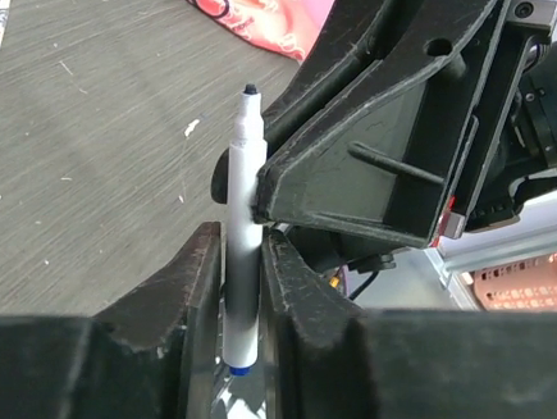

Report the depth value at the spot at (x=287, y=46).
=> 28 inches
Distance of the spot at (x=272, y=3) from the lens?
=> 28 inches
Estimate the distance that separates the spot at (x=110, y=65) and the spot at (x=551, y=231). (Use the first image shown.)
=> 27 inches
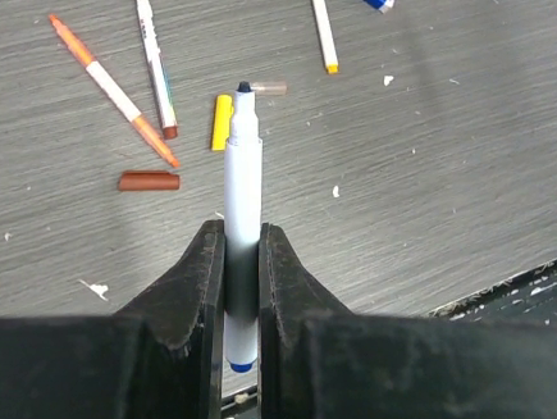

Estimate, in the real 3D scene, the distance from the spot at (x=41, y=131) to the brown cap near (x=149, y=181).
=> 3 inches
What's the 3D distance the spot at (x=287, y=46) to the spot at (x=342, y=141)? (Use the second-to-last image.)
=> 25 inches
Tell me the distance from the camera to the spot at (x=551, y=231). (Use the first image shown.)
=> 32 inches
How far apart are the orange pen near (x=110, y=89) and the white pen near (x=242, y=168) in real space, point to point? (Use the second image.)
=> 10 inches
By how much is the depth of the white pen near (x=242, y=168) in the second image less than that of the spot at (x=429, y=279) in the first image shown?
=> 29 inches
